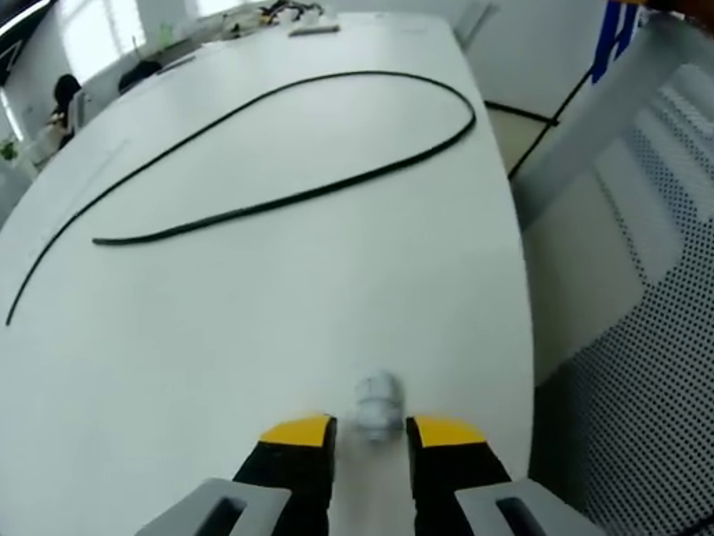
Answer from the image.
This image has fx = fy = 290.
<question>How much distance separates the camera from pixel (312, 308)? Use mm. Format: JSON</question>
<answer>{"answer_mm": 168}</answer>
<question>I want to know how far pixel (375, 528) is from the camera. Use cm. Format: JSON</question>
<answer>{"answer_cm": 9.8}</answer>
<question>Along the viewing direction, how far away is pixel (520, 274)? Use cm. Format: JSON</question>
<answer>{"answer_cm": 17.5}</answer>
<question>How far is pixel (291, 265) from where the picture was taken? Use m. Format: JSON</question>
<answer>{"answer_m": 0.187}</answer>
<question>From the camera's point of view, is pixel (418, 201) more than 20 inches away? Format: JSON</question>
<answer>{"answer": false}</answer>
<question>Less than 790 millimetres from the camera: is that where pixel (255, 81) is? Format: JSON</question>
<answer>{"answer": true}</answer>
